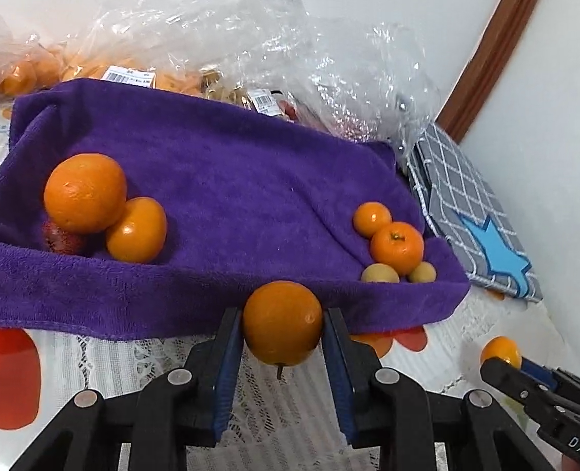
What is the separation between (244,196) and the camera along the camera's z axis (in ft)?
0.78

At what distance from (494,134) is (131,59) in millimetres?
683

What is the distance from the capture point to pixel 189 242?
180 millimetres

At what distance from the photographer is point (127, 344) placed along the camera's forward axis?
125 millimetres

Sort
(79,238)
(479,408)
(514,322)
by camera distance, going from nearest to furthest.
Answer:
(479,408)
(79,238)
(514,322)

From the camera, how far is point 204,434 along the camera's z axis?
6.4 cm

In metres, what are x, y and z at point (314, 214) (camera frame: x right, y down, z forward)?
(0.020, -0.017, 0.259)

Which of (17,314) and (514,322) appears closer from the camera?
(17,314)

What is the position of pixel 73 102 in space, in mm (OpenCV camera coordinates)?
(-167, -103, 186)

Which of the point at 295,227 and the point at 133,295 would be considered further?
the point at 295,227

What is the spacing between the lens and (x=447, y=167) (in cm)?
43.0

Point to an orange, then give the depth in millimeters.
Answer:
[282,322], 105 millimeters

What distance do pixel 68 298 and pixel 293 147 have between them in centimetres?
26.0

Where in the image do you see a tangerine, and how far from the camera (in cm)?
[396, 245], 22.3 cm

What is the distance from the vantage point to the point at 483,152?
23.07 inches

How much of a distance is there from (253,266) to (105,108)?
191mm

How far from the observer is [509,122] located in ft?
1.72

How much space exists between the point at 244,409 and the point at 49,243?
0.13m

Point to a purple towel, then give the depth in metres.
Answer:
(226, 189), 0.234 metres

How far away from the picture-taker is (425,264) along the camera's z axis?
24.1cm
